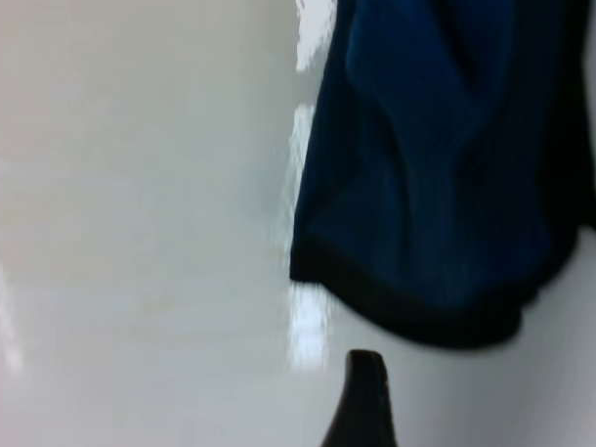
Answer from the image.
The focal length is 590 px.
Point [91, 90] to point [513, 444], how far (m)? 0.220 m
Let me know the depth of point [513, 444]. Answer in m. 0.257 m
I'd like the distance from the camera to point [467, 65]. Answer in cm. 17.4 cm
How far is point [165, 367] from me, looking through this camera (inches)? 9.7 in
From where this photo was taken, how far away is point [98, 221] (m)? 0.216 m
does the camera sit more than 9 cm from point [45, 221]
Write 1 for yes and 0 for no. 1
